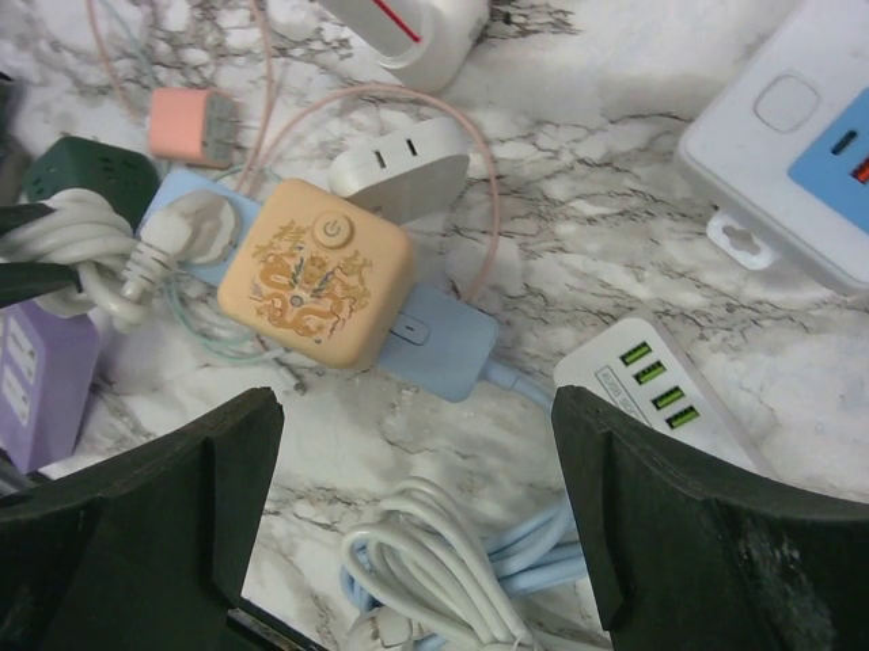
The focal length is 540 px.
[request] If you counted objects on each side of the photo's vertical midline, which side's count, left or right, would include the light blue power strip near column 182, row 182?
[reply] left
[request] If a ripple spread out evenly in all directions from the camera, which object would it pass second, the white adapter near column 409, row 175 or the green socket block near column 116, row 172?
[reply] the green socket block
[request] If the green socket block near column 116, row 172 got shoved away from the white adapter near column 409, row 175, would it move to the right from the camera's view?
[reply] no
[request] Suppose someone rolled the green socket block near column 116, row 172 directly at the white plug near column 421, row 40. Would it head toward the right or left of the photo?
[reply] right
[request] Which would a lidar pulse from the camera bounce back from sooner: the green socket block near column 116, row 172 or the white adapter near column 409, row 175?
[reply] the white adapter
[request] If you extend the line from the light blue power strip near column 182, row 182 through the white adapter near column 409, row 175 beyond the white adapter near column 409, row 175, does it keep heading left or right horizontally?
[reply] right
